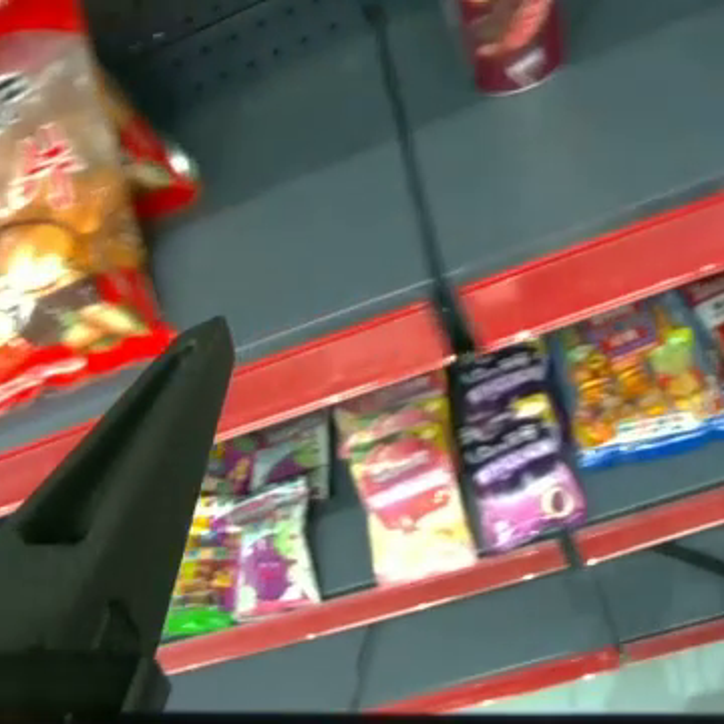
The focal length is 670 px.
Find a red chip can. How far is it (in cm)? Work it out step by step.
Location: (511, 33)
Endpoints: (467, 47), (562, 47)
Size in pixels = 562 − 467 = 95 px
True size ≈ 5.8 cm
Depth = focal length × true size / size in pixels = 670 × 5.8 / 95 = 40.9 cm
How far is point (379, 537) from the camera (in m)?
0.74
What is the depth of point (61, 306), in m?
0.39
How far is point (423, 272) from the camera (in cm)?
36.1
